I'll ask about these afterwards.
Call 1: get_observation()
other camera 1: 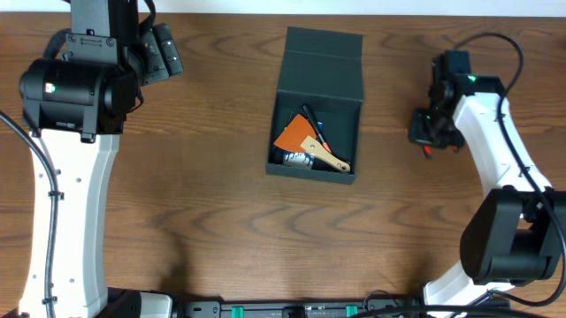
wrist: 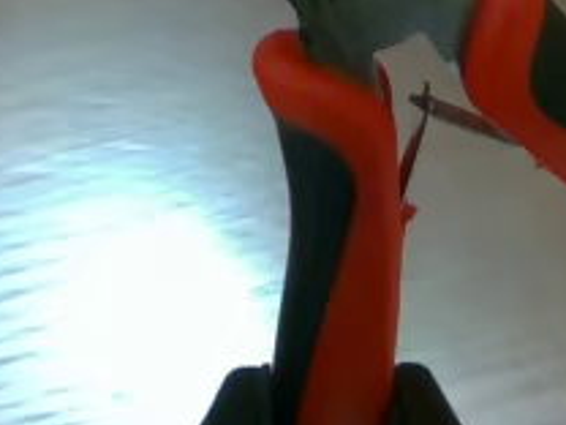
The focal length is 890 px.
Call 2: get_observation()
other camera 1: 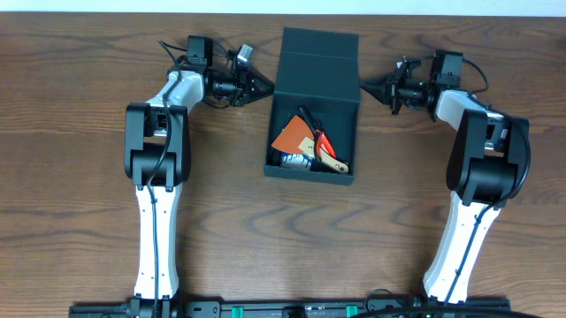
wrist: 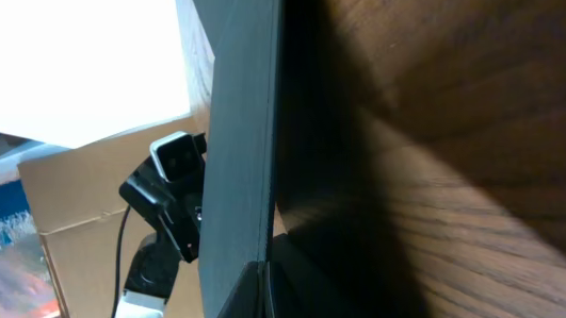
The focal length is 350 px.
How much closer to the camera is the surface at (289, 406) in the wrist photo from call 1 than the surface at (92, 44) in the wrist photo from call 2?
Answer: 347 mm
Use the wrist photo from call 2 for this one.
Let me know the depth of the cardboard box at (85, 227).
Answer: Roughly 953 mm
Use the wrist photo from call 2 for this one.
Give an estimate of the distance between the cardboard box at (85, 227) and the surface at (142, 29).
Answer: Roughly 732 mm
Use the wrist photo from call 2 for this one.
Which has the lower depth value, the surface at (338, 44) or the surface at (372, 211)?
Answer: The surface at (338, 44)
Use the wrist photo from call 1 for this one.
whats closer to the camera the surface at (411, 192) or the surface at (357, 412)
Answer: The surface at (357, 412)
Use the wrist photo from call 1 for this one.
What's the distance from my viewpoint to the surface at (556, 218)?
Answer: Roughly 203 mm
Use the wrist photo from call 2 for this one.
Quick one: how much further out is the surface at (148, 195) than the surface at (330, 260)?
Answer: Roughly 194 mm
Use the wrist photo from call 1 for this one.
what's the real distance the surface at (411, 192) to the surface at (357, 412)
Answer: Roughly 118 mm
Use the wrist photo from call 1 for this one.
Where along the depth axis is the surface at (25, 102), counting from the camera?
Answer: Roughly 185 mm
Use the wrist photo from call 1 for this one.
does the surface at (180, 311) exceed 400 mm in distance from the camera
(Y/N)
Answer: N
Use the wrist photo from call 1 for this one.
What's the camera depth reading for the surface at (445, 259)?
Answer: Roughly 206 mm
